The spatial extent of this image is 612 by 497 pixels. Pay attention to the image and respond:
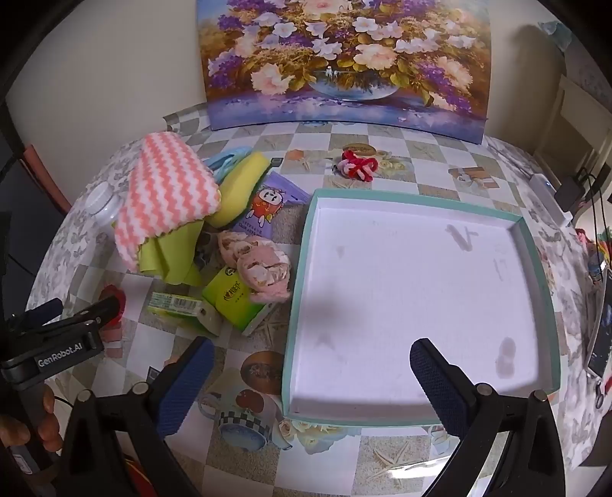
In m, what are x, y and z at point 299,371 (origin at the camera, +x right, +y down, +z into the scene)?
(-0.009, 0.089, 0.192)

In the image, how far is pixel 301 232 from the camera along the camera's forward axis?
0.873 feet

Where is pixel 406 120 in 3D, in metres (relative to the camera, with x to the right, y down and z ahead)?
(0.187, -0.289, 0.361)

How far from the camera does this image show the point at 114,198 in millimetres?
234

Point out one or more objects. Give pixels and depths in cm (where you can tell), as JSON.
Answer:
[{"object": "lime-green cloth", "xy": [168, 256], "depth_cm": 19.5}, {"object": "yellow sponge", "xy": [241, 187], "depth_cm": 24.1}, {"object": "red-and-white yarn knot", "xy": [358, 164], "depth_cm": 28.7}, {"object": "checkered tabletop", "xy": [344, 463], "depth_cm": 14.8}, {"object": "shallow teal-rimmed tray", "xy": [301, 269], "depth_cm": 21.1}, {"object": "flower painting", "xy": [344, 61]}]

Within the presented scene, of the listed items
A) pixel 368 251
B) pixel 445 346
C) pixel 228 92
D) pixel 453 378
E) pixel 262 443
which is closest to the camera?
pixel 453 378

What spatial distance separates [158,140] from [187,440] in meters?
0.330

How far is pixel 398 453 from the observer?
0.146 m

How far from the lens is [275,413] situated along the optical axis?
0.578 ft

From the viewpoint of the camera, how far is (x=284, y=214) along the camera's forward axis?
28.3cm

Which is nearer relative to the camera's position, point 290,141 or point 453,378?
point 453,378

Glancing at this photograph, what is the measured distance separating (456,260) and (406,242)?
64 mm

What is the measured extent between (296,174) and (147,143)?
0.214m

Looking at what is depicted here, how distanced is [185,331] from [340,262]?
0.591 feet

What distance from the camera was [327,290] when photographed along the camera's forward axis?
0.226 meters

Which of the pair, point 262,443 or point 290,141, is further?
point 290,141

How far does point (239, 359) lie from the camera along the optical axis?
0.663 ft

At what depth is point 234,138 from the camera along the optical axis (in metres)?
0.398
